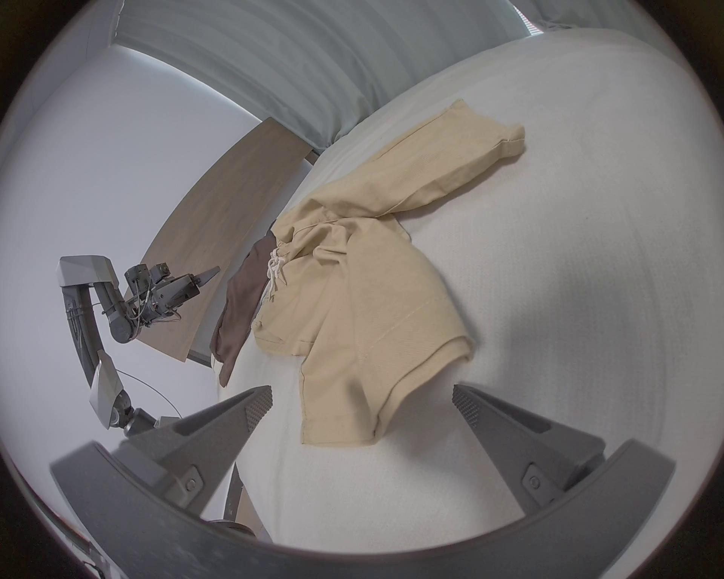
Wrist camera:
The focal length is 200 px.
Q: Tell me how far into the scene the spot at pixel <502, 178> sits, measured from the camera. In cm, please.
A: about 12.4 centimetres
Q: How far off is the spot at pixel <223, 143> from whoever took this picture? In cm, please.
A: about 85.2 centimetres
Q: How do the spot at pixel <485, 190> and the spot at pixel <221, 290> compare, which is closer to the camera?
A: the spot at pixel <485, 190>
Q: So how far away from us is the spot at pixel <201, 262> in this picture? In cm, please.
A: about 76.2 centimetres
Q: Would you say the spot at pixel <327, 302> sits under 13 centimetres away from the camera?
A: no
